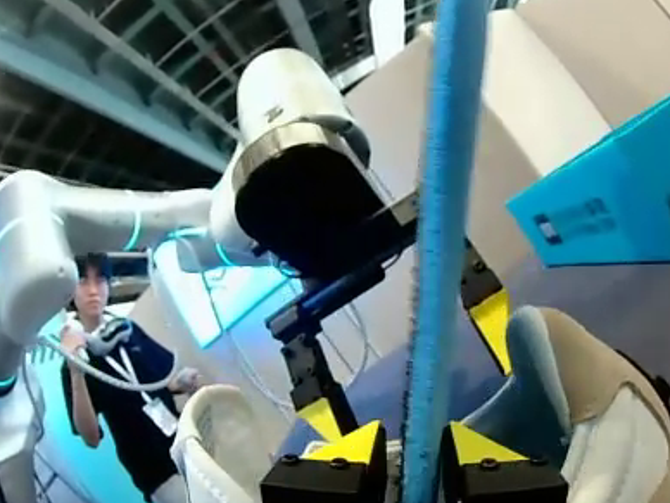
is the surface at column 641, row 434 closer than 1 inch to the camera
Nope
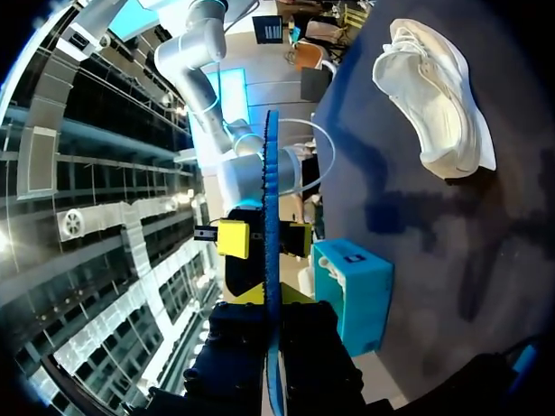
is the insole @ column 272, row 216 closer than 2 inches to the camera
Nope
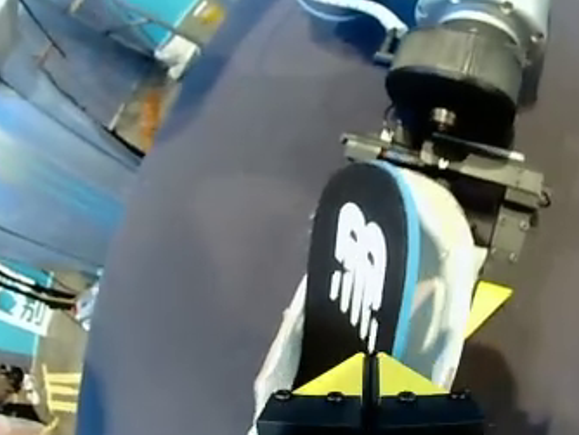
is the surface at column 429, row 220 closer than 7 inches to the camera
Yep
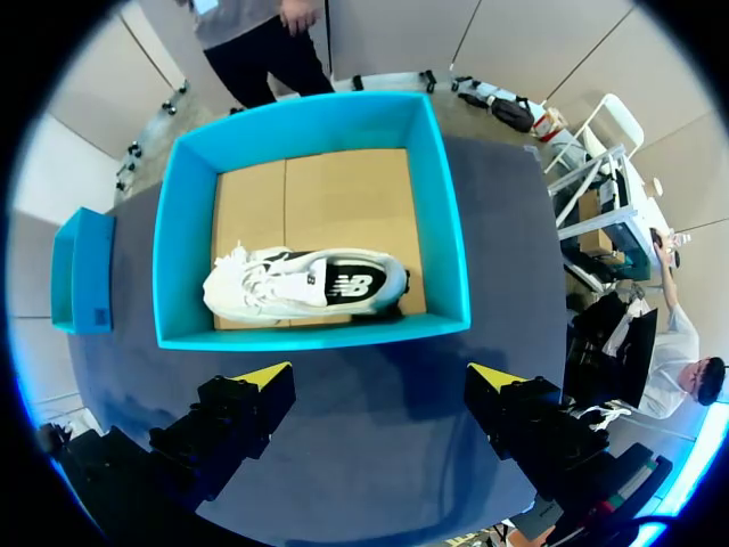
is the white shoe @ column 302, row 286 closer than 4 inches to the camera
Nope
